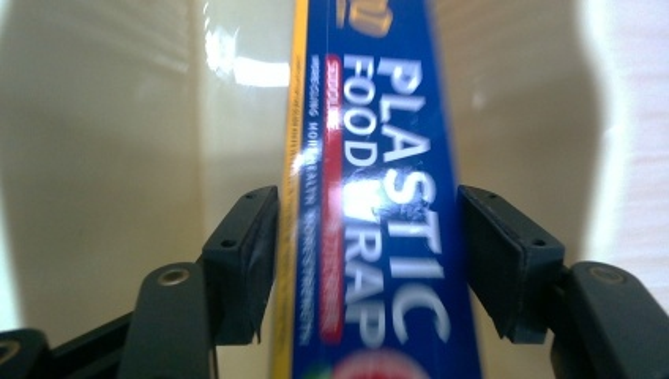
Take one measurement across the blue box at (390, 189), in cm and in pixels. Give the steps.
Real span ≈ 4.8 cm
Edges: (283, 189), (455, 189)
Span in pixels = 455 − 283 = 172 px
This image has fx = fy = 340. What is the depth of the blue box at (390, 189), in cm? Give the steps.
Distance from the camera = focal length × real span ÷ span in pixels = 340 × 4.8 ÷ 172 = 9.5 cm
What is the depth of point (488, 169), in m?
0.259
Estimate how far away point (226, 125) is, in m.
0.222
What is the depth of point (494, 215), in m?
0.084
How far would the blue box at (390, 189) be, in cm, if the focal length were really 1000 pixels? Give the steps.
Distance from the camera = focal length × real span ÷ span in pixels = 1000 × 4.8 ÷ 172 = 27.9 cm
